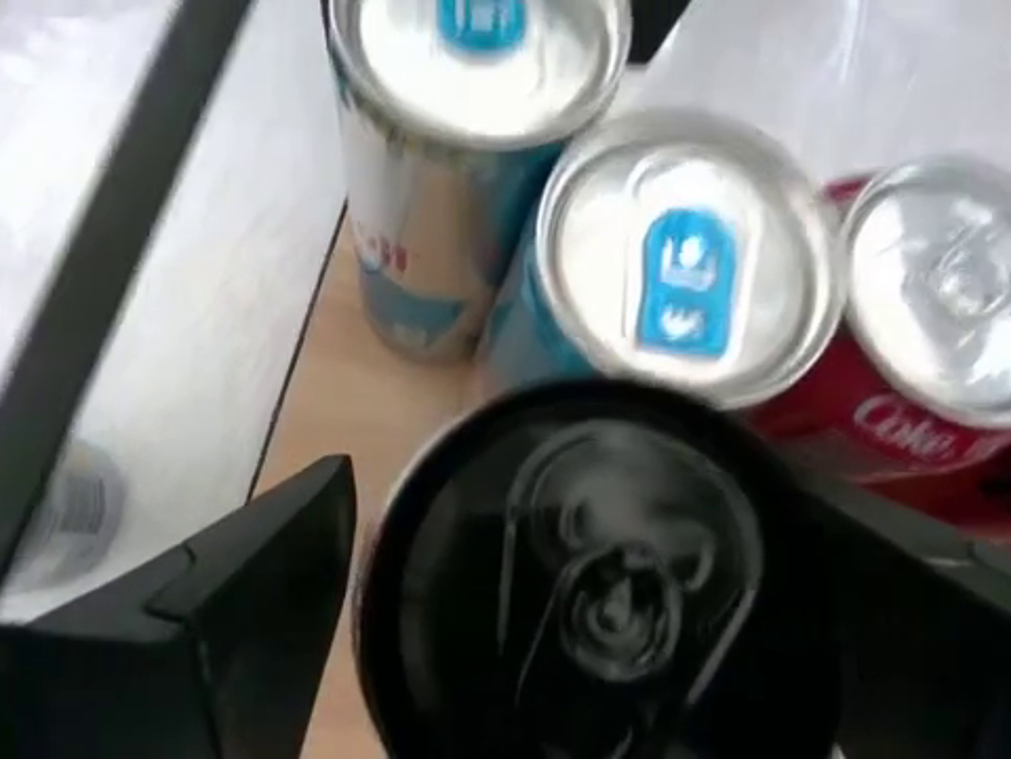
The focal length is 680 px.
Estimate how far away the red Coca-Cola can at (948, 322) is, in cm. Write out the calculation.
True size ≈ 6.5 cm
Opposite edges: (895, 477), (1001, 172)
Apparent size = √((1001 − 895)² + (477 − 172)²) = 323 px
Depth = focal length × true size / apparent size = 680 × 6.5 / 323 = 13.7 cm
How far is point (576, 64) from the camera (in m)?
0.118
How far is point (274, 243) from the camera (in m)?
0.288
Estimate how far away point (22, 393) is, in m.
0.091
